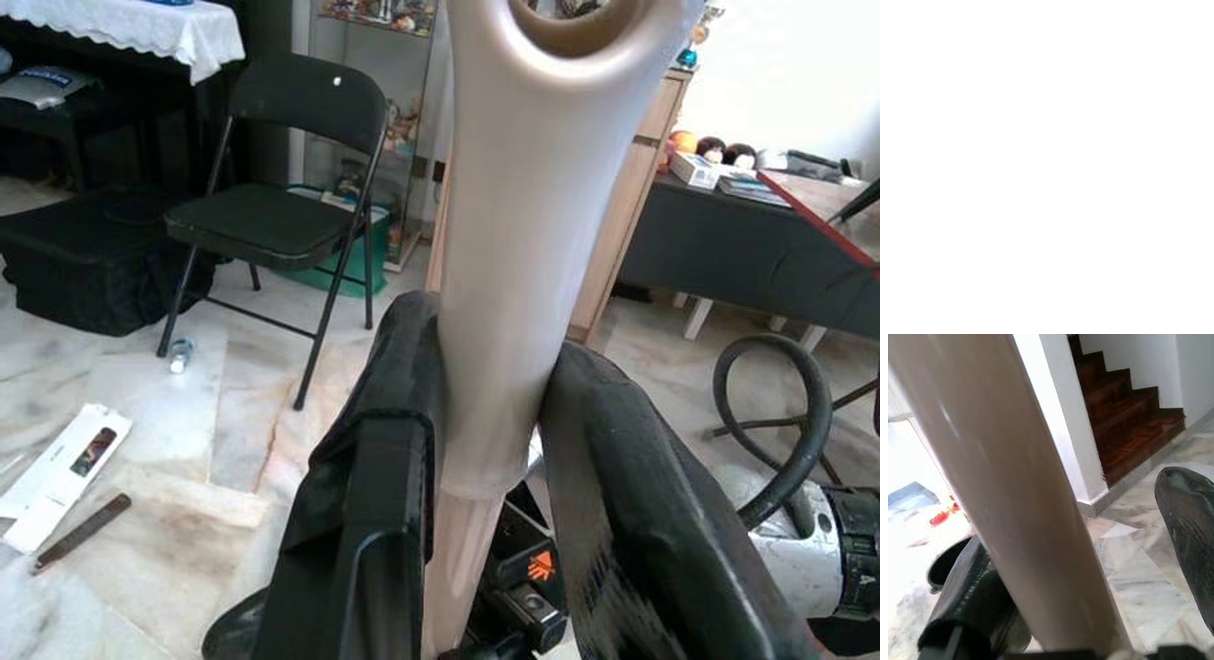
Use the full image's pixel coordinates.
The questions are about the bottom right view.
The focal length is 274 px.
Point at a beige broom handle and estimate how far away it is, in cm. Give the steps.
Location: (996, 504)
Edges: (964, 510), (1059, 460)
Size in pixels = √((1059 − 964)² + (510 − 460)²) = 107 px
True size ≈ 2.6 cm
Distance = focal length × true size / size in pixels = 274 × 2.6 / 107 = 6.7 cm
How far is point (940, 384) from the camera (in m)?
0.05
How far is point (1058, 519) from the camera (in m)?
0.07
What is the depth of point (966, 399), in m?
0.05
